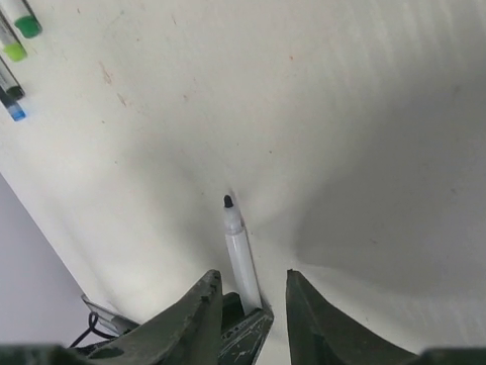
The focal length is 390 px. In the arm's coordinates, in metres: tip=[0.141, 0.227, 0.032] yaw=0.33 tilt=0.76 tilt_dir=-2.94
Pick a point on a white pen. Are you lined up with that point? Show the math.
White pen: at (234, 231)
Going straight down, the gripper lands at: (286, 253)
Gap right in the image: about -0.026 m
Gap up in the image: about -0.003 m
Image right, in the arm's axes = (cos(yaw), sin(yaw)) = (cos(0.33), sin(0.33)) = (0.946, 0.324)
Image up, in the arm's axes = (-sin(yaw), cos(yaw)) = (-0.324, 0.946)
Move = gap right * image right + gap up * image up = -0.026 * (0.946, 0.324) + (-0.003) * (-0.324, 0.946) = (-0.024, -0.011) m
Target = tip + move = (0.141, 0.227) + (-0.024, -0.011) = (0.117, 0.216) m
Distance to move = sqrt((-0.024)^2 + (-0.011)^2) = 0.026 m
Lined up (within 0.02 m)? 0.026 >= 0.02, so no
